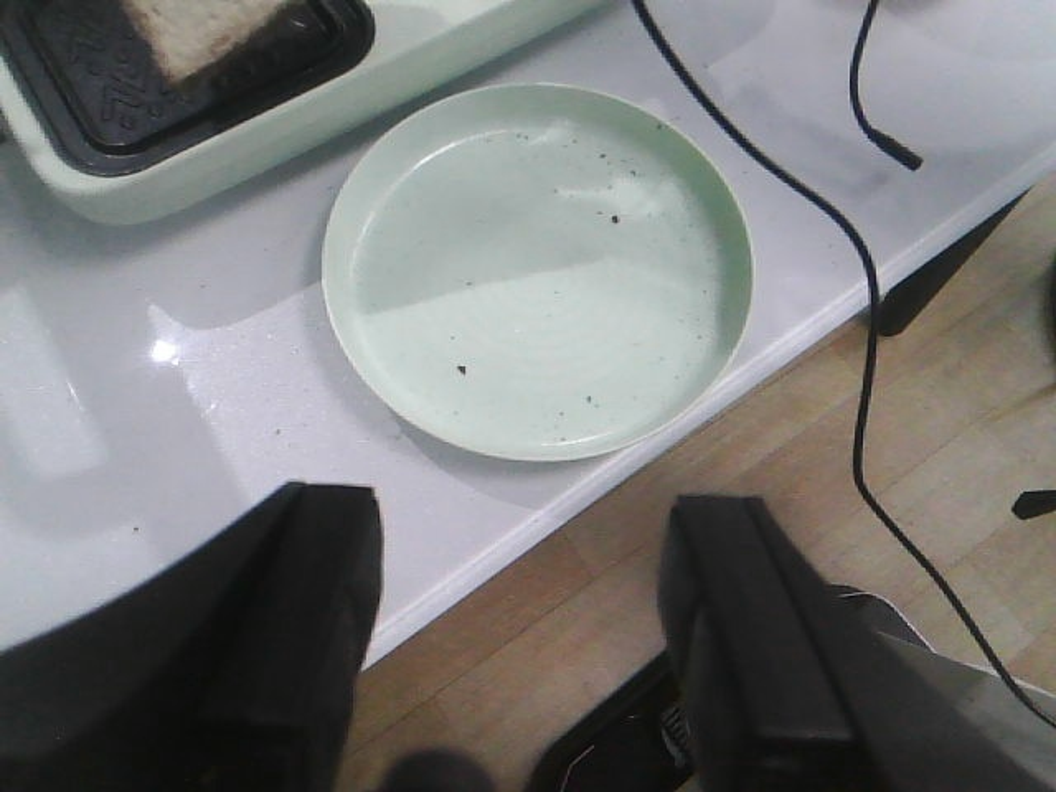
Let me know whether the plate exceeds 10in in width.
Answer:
nope
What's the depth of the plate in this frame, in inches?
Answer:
14.4in
